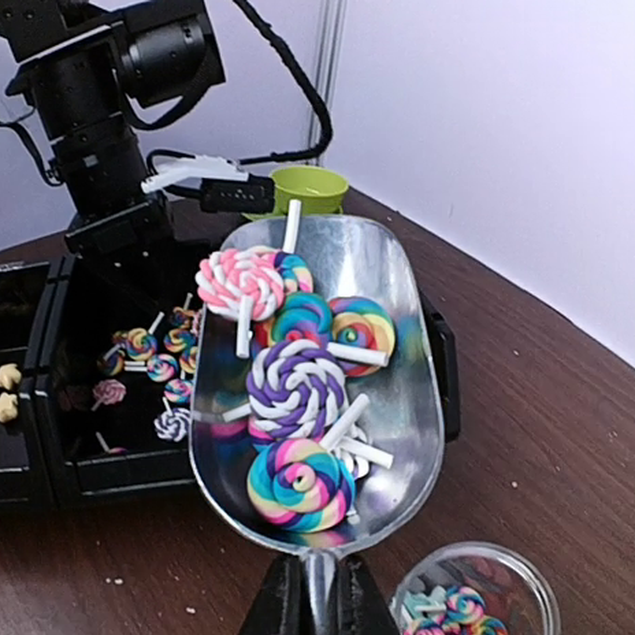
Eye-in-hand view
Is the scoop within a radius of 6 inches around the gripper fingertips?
yep

